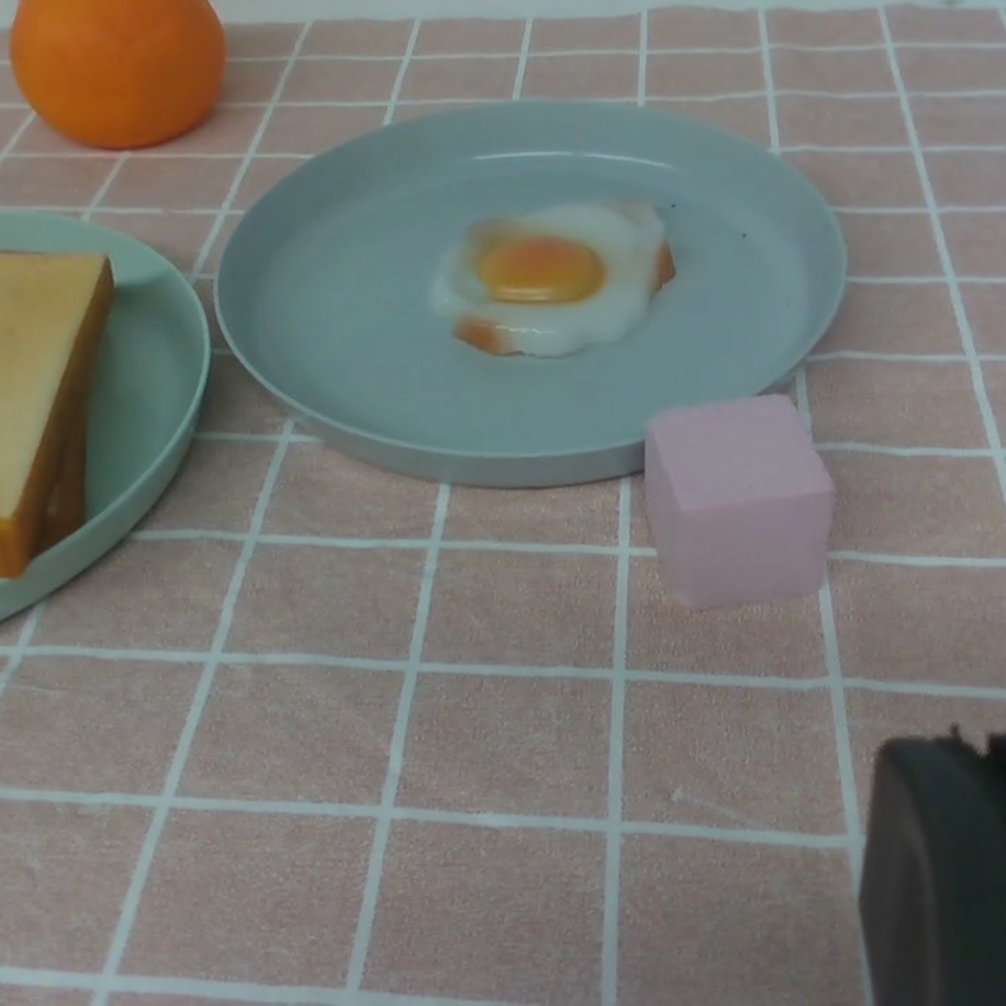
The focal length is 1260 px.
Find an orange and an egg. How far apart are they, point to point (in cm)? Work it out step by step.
Orange: pixel (115, 57), depth ≈ 44.5 cm
Egg: pixel (549, 277), depth ≈ 38.6 cm
Difference across the image ≈ 17.2 cm
Depth difference = 44.5 - 38.6 = 5.9 cm
Total distance = sqrt(difference across the image^2 + depth difference^2) = sqrt(17.2^2 + 5.9^2) = 18.2 cm
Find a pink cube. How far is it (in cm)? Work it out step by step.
Location: (737, 472)
Opposite edges: (725, 401), (754, 603)
Size in pixels = sqrt((754 - 725)^2 + (603 - 401)^2) = 204 px
Physical size ≈ 4.8 cm
Distance = focal length * physical size / size in pixels = 1260 * 4.8 / 204 = 29.6 cm
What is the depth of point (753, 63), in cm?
49.6
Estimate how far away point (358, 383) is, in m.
0.36
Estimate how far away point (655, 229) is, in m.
0.40
